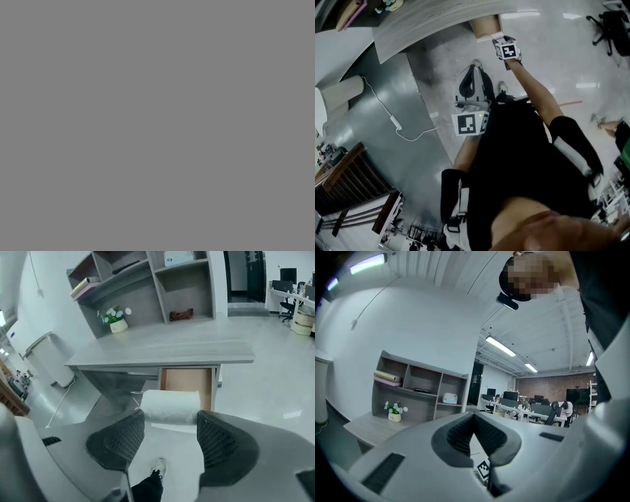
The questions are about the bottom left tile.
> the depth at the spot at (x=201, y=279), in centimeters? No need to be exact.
31 centimeters
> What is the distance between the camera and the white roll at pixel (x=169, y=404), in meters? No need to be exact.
0.11 meters
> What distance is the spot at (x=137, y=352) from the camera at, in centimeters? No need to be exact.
34 centimeters
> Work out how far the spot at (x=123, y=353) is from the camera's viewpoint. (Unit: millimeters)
371 millimeters
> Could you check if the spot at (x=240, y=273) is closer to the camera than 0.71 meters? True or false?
false
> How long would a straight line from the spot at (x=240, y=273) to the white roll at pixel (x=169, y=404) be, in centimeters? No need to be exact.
344 centimeters
